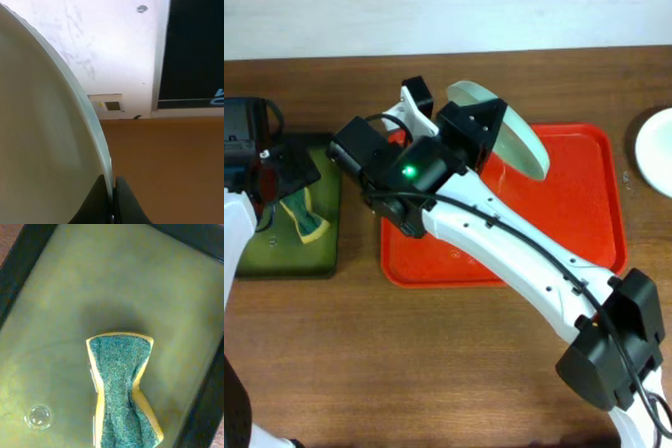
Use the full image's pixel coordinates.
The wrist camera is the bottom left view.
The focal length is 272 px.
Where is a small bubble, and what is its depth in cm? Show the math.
Location: (37, 414)
Endpoints: (39, 405), (39, 429)
Apparent span = 429 - 405 = 24 px
True span: about 1.9 cm
Distance from the camera = focal length * true span / apparent span = 272 * 1.9 / 24 = 21.5 cm
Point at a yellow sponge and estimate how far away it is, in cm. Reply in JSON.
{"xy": [123, 395], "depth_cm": 20.0}
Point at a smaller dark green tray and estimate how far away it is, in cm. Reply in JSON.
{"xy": [14, 265], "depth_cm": 20.2}
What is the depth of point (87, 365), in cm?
22.7
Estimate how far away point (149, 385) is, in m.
0.229
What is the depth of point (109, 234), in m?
0.239
